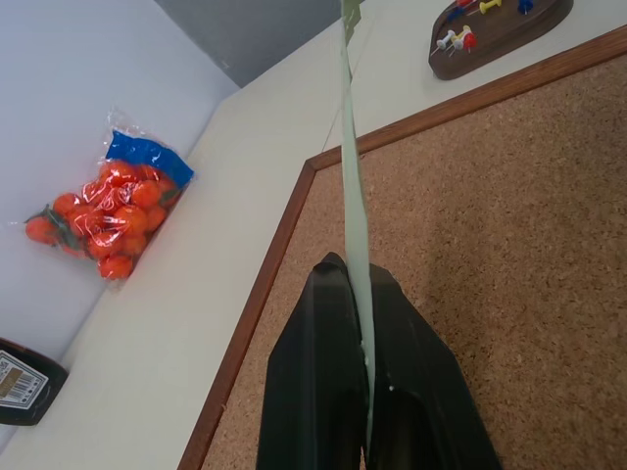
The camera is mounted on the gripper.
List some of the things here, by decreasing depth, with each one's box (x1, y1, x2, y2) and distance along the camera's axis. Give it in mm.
bag of oranges: [25, 130, 193, 280]; 500 mm
dark bottle: [0, 338, 68, 426]; 416 mm
brown wooden tray: [429, 0, 573, 80]; 239 mm
cork board: [203, 56, 627, 470]; 156 mm

